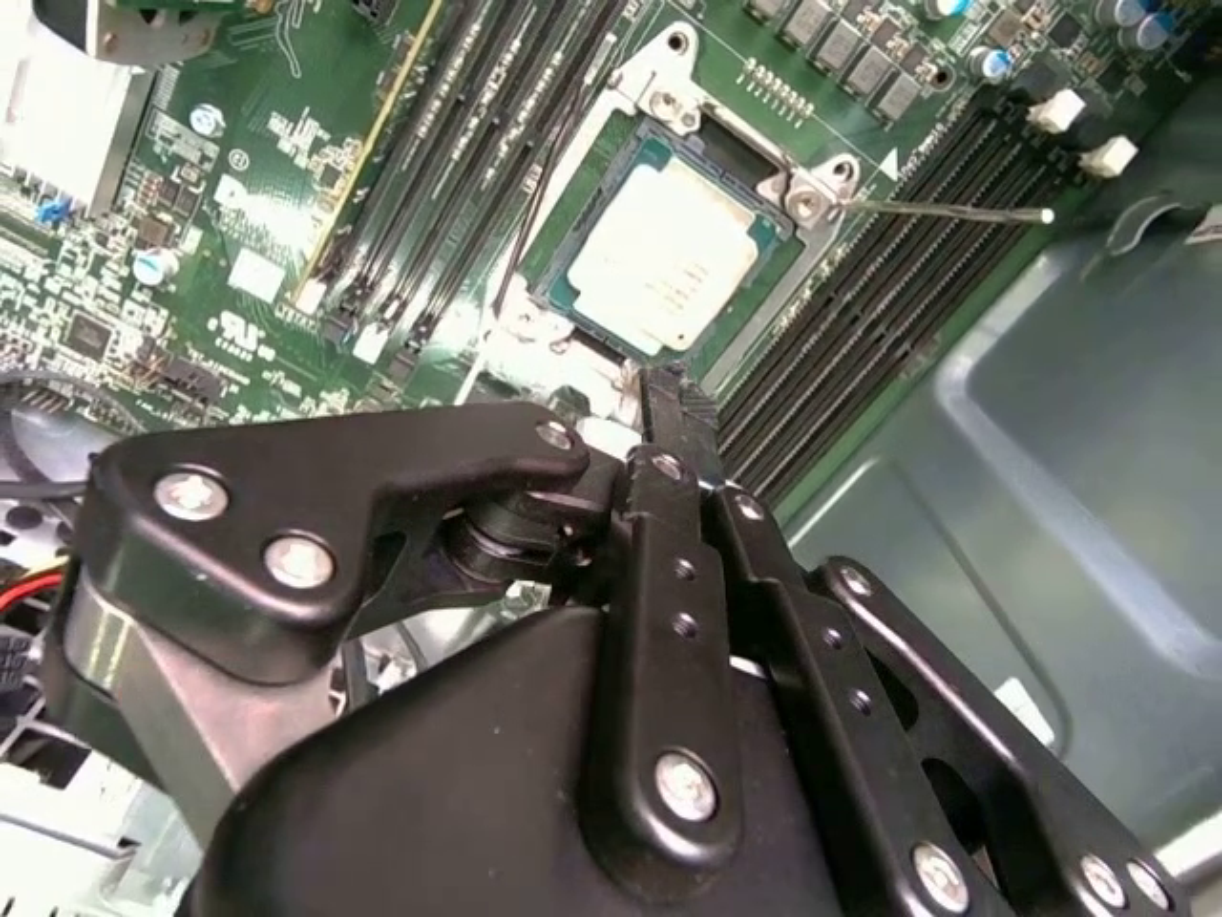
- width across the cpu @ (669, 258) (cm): 4
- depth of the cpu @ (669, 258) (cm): 21
